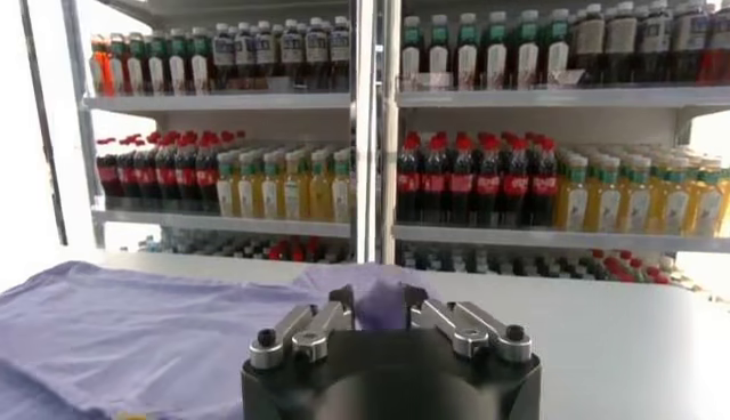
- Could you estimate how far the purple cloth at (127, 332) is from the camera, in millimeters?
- 381 mm
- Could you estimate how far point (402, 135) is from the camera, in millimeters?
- 1300 mm
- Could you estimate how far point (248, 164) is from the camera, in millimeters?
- 1133 mm
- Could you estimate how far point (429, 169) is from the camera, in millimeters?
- 1031 mm
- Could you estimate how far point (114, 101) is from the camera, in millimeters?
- 1175 mm
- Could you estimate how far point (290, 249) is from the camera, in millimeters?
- 1249 mm
